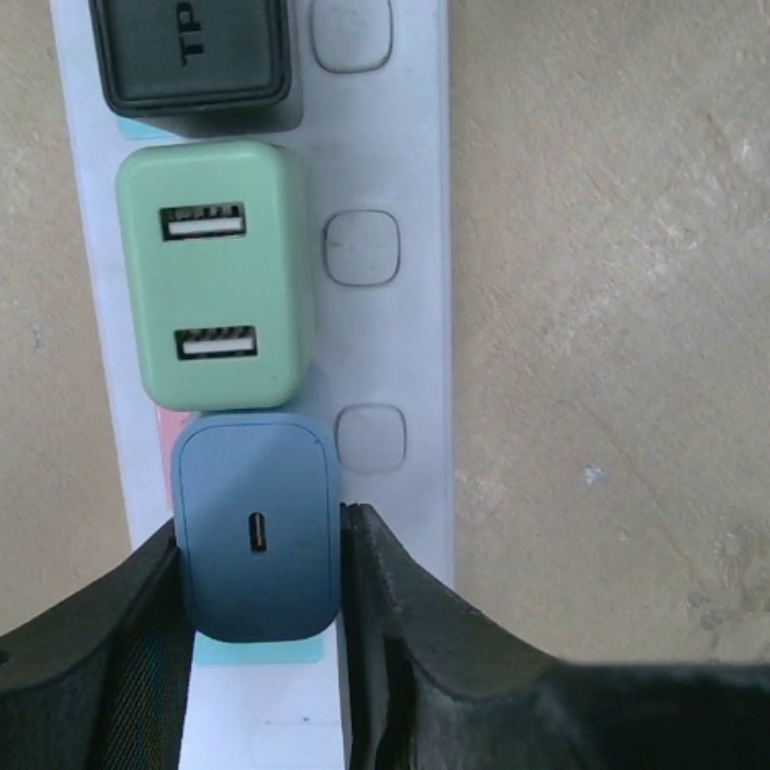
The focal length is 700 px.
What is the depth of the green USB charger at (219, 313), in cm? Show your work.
Physical size ~ 4.4 cm
Opposite edges: (207, 144), (227, 408)
Size in the image = sqrt((227 - 207)**2 + (408 - 144)**2) = 265 px
Depth = focal length * physical size / size in the image = 700 * 4.4 / 265 = 11.6 cm
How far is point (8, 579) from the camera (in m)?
0.21
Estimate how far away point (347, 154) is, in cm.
16.0
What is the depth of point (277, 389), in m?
0.12
